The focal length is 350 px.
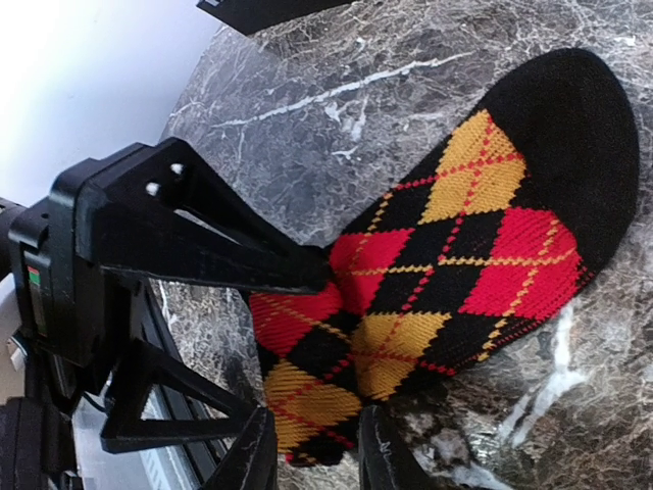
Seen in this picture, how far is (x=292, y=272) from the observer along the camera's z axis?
113mm

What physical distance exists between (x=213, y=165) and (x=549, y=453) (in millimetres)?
310

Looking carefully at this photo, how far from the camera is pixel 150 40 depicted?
1.685 feet

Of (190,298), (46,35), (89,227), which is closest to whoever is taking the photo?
(89,227)

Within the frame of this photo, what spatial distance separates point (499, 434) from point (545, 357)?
2.7 centimetres

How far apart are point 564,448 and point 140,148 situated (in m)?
0.167

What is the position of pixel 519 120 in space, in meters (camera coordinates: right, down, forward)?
(0.063, -0.039, 0.092)

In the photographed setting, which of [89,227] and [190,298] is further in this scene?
[190,298]

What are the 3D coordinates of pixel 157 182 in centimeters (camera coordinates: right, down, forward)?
(-5.4, -2.1, 10.8)

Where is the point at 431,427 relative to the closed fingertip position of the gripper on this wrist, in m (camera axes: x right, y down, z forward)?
(0.038, 0.010, 0.010)

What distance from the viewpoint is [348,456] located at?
122 mm

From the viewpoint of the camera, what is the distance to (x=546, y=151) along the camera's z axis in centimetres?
8.8

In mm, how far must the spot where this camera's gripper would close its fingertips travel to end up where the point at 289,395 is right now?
25

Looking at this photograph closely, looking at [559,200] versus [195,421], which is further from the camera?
[195,421]

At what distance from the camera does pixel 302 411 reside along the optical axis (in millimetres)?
112

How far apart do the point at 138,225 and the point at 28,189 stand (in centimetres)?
63.3

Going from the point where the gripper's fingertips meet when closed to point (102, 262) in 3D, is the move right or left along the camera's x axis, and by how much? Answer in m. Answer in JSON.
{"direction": "left", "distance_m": 0.059}

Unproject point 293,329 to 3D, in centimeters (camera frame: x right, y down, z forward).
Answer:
(-0.9, 3.1, 12.7)

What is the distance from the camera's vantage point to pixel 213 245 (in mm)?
97

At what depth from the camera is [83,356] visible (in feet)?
0.330

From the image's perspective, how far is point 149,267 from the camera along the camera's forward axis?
89mm

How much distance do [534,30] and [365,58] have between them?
101 mm

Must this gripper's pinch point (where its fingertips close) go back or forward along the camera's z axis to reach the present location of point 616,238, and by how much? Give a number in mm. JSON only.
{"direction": "back", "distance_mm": 23}

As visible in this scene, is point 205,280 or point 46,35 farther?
point 46,35

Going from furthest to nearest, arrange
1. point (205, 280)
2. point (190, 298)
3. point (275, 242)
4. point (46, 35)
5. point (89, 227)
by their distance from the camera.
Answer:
1. point (46, 35)
2. point (190, 298)
3. point (275, 242)
4. point (205, 280)
5. point (89, 227)

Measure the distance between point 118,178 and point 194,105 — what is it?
40.9 cm

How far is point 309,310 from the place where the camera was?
0.421 ft
